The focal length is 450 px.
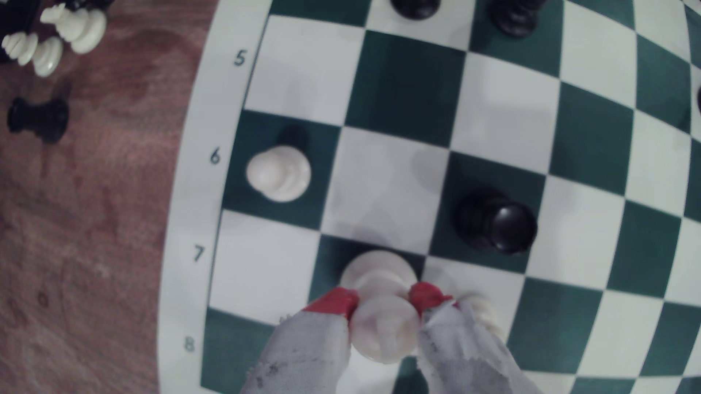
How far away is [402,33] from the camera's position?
15.0 cm

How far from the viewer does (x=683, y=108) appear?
0.148m

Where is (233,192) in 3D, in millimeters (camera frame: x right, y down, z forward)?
(-47, -5, 153)

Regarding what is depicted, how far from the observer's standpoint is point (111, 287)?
0.510ft

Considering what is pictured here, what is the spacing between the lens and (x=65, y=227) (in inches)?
6.10

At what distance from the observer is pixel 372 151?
0.497 ft

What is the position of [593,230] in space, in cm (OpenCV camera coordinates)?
(8.5, 0.9, 15.1)

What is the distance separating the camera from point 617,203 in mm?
150

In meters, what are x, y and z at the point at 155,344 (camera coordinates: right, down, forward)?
(-0.086, 0.056, 0.156)

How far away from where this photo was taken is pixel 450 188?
15.2 cm

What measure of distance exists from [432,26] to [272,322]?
0.122 m

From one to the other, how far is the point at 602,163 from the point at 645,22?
76 mm

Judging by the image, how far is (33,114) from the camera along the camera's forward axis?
126 mm

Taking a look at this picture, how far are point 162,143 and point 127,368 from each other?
0.323 feet

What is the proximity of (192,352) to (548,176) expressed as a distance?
0.150m

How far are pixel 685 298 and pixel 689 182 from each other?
2.10 inches

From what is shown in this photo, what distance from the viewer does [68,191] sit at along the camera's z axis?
154mm

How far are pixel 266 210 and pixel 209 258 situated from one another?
0.028 m
